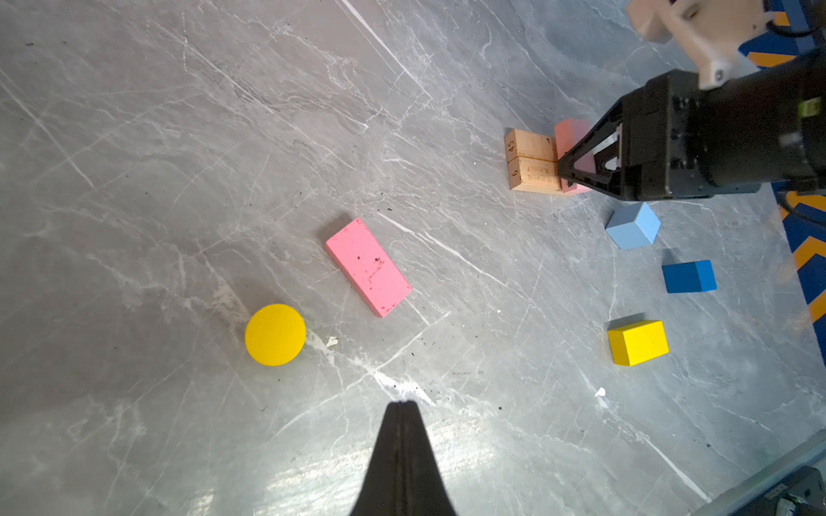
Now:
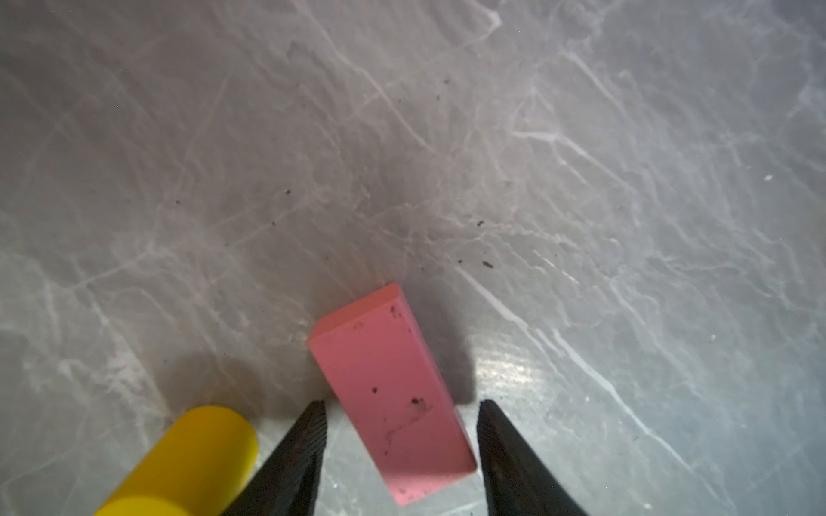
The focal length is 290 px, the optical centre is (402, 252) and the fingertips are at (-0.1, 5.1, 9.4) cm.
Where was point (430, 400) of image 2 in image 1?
[383, 258]
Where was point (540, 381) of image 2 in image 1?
[428, 256]
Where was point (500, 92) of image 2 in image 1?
[374, 147]
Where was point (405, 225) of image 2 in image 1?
[352, 199]
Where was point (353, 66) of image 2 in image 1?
[319, 145]
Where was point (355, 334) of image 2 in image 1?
[345, 234]
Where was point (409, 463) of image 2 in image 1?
[381, 292]
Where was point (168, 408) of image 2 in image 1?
[249, 314]
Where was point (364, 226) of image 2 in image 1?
[335, 202]
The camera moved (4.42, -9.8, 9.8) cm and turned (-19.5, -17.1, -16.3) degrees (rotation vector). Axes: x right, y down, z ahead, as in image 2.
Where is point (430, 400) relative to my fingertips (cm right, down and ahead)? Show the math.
Same point in image 1: (383, 258)
Lens distortion: small
Without the rotation = (383, 258) rotated by (19.5, 17.1, 16.3) degrees = (486, 162)
Parallax in y = 162 - 400 = -238 px
Pixels from centre = 162 - 252 = -90 px
Depth = (focal length × move down - pixels from centre × move ahead) / parallax = (290 × (-9.8) - (-90) × 9.8) / (-238) = (-2842 - (-882)) / (-238) = -1960 / (-238) = 8.2 cm
Right of the camera ≈ 0.8 cm
Down from the camera ≈ 3.9 cm
Offset = (right, down, depth) - fingertips = (0.8, 3.9, 8.2) - (-0.1, 5.1, 9.4) = (0.9, -1.2, -1.2) cm
Between the fingers? maybe
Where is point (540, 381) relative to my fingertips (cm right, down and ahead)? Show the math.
Same point in image 1: (428, 256)
Lens distortion: small
Without the rotation = (428, 256) rotated by (19.5, 17.1, 16.3) degrees = (537, 173)
Parallax in y = 173 - 381 = -208 px
Pixels from centre = 173 - 252 = -79 px
Depth = (focal length × move down - pixels from centre × move ahead) / parallax = (290 × (-9.8) - (-79) × 9.8) / (-208) = (-2842 - (-774.2)) / (-208) = -2067.8 / (-208) = 9.9 cm
Right of the camera ≈ 4.8 cm
Down from the camera ≈ 4.1 cm
Offset = (right, down, depth) - fingertips = (4.8, 4.1, 9.9) - (-0.1, 5.1, 9.4) = (4.9, -1.0, 0.5) cm
Between the fingers? maybe
